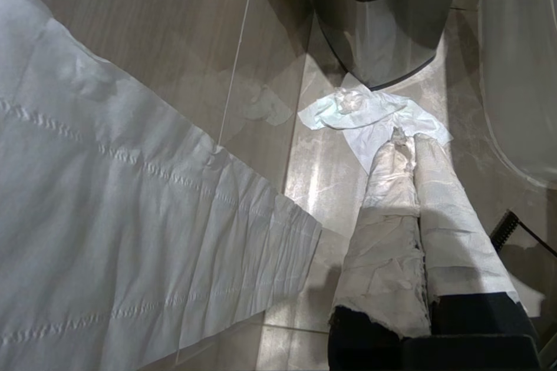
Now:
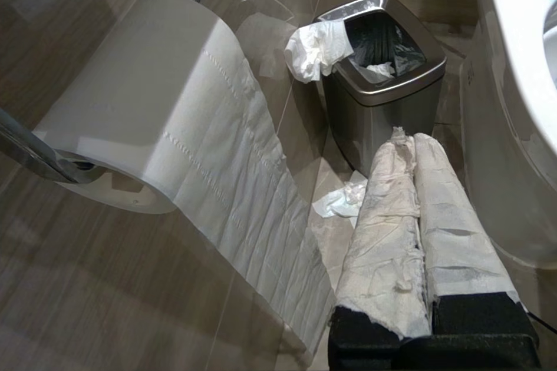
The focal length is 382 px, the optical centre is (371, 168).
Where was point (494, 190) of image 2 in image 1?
[516, 104]
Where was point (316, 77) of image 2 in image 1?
out of view
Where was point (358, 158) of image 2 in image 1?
[350, 55]
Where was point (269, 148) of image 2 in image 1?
[188, 148]
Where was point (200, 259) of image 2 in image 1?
hidden
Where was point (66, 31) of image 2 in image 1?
out of view
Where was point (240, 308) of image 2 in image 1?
hidden
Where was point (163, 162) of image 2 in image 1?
out of view
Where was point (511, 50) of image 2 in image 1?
out of view
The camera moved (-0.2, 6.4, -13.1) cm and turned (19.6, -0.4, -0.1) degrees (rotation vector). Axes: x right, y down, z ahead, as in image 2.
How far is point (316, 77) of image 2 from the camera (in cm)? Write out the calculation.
Same point in image 1: out of view, so can't triangulate
Depth by eye ≈ 63.8 cm
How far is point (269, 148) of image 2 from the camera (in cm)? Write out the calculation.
Same point in image 1: (188, 148)
Lens distortion: small
With the camera's turn undone = (188, 148) rotated by (-19.6, 0.4, 0.1) degrees = (184, 281)
Parallax in y = 281 - 148 = 133 px
Pixels from centre = 281 - 168 = 113 px
Depth = (focal length · move down - pixels from centre · move ahead) / parallax = (382 · 6.4 - 113 · (-13.1)) / 133 = (2444.8 - (-1480.3)) / 133 = 3925.1 / 133 = 29.5 cm
